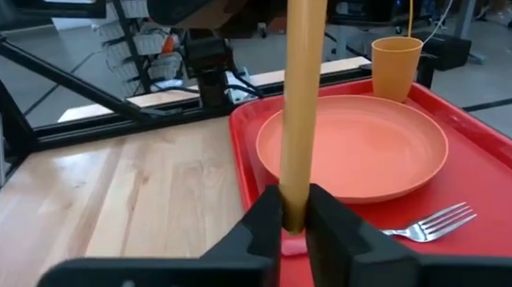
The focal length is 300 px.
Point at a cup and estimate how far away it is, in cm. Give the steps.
Position in the image: (395, 49)
Endpoints: (373, 62), (415, 72)
Size in the image = √((415 - 373)² + (72 - 62)²) = 43 px
Real size ≈ 6.9 cm
Depth = focal length × real size / size in the image = 300 × 6.9 / 43 = 48.1 cm
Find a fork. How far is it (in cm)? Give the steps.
Position in the image: (436, 226)
Endpoints: (427, 217), (435, 240)
Size in the image = √((435 - 427)² + (240 - 217)²) = 24 px
Real size ≈ 2.6 cm
Depth = focal length × real size / size in the image = 300 × 2.6 / 24 = 32.5 cm
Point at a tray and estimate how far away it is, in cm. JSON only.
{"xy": [495, 176], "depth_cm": 35.5}
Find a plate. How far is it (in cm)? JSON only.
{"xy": [381, 143], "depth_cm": 42.1}
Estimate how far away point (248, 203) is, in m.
0.34
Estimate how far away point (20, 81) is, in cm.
336.6
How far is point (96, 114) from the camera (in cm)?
62.1
